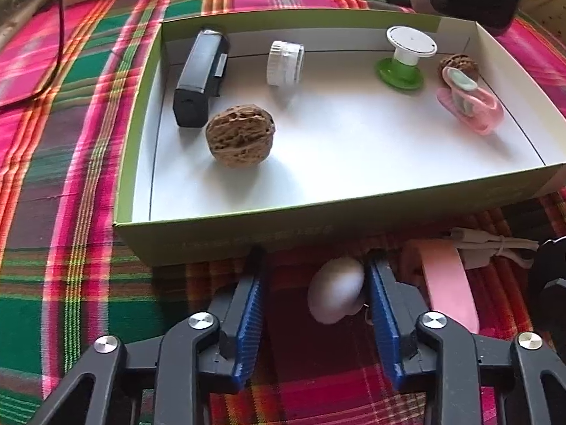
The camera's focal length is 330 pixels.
Query: In a photo editor, should I drag the brown wrinkled walnut @ (239, 135) left or right to bring it horizontally closer to the small white egg-shaped plastic knob @ (337, 296)?
Result: right
Query: Sliding a ruler held flat across the picture from its top edge downward, which of the small white egg-shaped plastic knob @ (337, 296) or the brown wrinkled walnut @ (239, 135) does the ruler reach first?
Result: the brown wrinkled walnut
Query: Towing the white ribbed cap @ (285, 63) and the small white egg-shaped plastic knob @ (337, 296) away from the lens together, is the white ribbed cap @ (285, 63) the trailing one?
Result: no
